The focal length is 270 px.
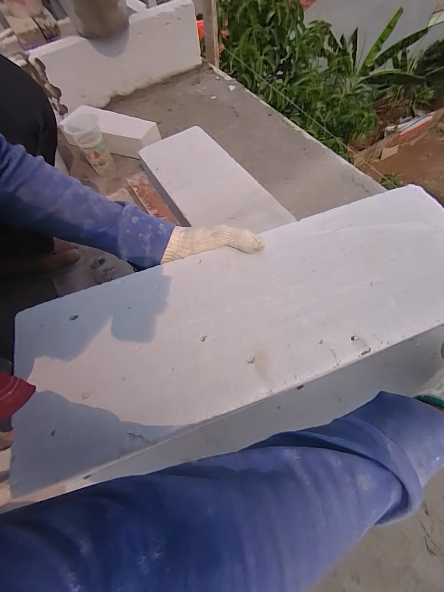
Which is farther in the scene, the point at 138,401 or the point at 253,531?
the point at 138,401

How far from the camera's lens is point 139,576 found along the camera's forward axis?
0.163 m

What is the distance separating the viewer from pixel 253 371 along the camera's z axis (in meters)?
0.295

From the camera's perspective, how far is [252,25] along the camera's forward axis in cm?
177.2

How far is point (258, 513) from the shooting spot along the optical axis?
188 millimetres

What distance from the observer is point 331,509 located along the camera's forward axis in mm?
193

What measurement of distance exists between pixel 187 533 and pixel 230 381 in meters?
0.132

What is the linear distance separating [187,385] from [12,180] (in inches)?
12.36

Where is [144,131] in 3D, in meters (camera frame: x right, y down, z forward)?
(-0.233, -0.496, 0.774)

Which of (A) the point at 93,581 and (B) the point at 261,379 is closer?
(A) the point at 93,581

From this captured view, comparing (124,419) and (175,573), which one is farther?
(124,419)

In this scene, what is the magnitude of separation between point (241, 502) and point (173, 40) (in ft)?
4.167

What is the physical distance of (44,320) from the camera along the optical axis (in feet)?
1.107

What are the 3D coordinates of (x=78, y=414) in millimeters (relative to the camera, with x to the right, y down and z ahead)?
(-150, 122, 289)

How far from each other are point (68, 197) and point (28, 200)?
0.143 ft

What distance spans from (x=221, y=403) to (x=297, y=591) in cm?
13.9

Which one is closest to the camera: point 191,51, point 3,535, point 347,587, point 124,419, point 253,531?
point 3,535

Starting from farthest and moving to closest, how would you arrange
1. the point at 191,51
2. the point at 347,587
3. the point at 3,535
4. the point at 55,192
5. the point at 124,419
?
1. the point at 191,51
2. the point at 347,587
3. the point at 55,192
4. the point at 124,419
5. the point at 3,535

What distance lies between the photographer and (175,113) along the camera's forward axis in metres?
0.928

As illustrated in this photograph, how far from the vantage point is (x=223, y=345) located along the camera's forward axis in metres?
0.310

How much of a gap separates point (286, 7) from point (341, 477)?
2639 mm

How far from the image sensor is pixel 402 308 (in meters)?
0.314

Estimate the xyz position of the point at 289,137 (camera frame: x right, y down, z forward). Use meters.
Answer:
(0.219, -0.515, 0.825)
